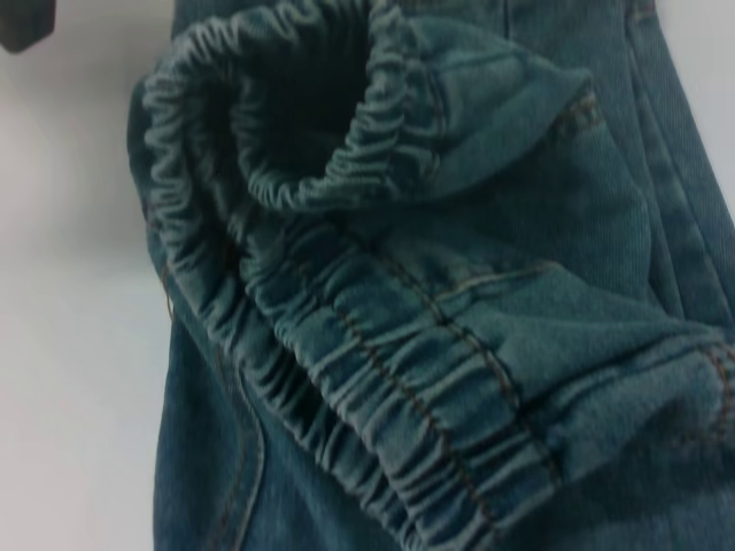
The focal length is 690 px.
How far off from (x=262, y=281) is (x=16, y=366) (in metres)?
0.116

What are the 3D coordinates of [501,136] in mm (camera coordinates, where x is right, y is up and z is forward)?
(39, 43, 213)

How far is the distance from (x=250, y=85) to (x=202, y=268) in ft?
0.167

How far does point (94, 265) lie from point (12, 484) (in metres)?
0.081

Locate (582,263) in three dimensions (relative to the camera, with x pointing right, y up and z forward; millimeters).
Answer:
(69, 5, 232)

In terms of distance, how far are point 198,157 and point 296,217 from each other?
0.102ft

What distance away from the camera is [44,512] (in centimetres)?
24.0

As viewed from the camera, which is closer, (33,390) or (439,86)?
(439,86)

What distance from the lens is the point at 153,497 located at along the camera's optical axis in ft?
0.758

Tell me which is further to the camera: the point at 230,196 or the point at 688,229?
the point at 688,229

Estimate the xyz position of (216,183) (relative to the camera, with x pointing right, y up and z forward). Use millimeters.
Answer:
(-43, 26, 190)

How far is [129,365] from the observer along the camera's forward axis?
25.0 centimetres

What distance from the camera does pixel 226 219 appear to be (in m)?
0.190

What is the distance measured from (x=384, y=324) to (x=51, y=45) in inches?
7.30

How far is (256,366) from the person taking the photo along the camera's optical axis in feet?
0.630

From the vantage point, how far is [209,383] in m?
0.231

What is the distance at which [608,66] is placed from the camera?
26.1cm

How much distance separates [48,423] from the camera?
9.69 inches

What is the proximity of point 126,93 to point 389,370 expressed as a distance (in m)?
0.164

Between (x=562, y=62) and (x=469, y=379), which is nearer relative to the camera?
(x=469, y=379)

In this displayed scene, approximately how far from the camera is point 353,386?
0.184 meters
